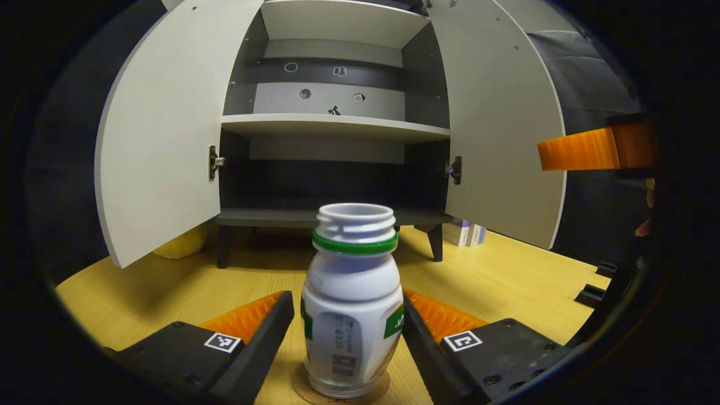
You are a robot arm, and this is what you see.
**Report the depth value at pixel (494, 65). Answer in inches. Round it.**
9

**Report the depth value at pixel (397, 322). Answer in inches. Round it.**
4

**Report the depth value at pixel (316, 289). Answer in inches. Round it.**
4

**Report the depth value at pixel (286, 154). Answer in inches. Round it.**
23

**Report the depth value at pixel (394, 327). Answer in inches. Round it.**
4

